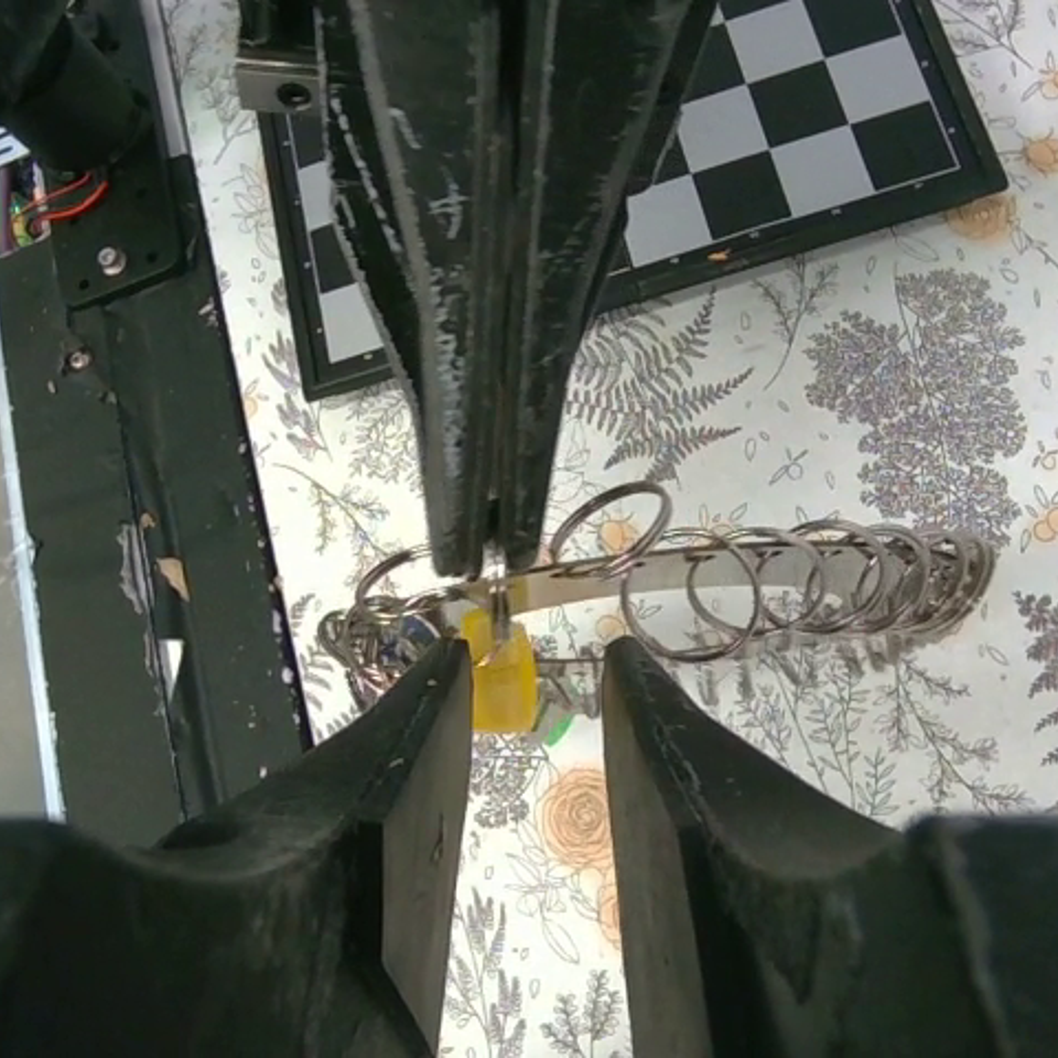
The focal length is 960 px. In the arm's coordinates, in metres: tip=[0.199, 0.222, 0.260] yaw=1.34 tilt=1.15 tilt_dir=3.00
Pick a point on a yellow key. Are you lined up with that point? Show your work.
Yellow key: pixel (508, 717)
Going straight down, the gripper lands at: (665, 741)
Gap right in the picture ≈ -0.010 m
Gap up in the picture ≈ -0.006 m (measured in the arm's xy plane; from this camera angle, the point appears above the landing spot)
Picture right, in the arm's axes = (cos(yaw), sin(yaw)) = (cos(1.34), sin(1.34)) = (0.229, 0.973)
Picture up, in the arm's axes = (-sin(yaw), cos(yaw)) = (-0.973, 0.229)
Move = gap right · picture right + gap up · picture up = -0.010 · (0.229, 0.973) + (-0.006) · (-0.973, 0.229) = (0.004, -0.011) m
Goal = tip + move = (0.199, 0.222) + (0.004, -0.011) = (0.203, 0.211) m
Distance to move = √(0.004² + (-0.011)²) = 0.012 m
Lined up (within 0.02 m)? 0.012 < 0.02, so yes
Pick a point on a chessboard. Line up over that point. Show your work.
Chessboard: pixel (832, 144)
Going straight down, the gripper lands at: (665, 741)
Gap right in the picture ≈ 0.085 m
Gap up in the picture ≈ 0.252 m
Picture right, in the arm's axes = (cos(yaw), sin(yaw)) = (cos(1.34), sin(1.34)) = (0.229, 0.973)
Picture up, in the arm's axes = (-sin(yaw), cos(yaw)) = (-0.973, 0.229)
Move = gap right · picture right + gap up · picture up = 0.085 · (0.229, 0.973) + 0.252 · (-0.973, 0.229) = (-0.226, 0.140) m
Goal = tip + move = (0.199, 0.222) + (-0.226, 0.140) = (-0.027, 0.362) m
Distance to move = √((-0.226)² + 0.140²) = 0.266 m
Lined up already (within 0.02 m)? 0.266 ≥ 0.02, so no
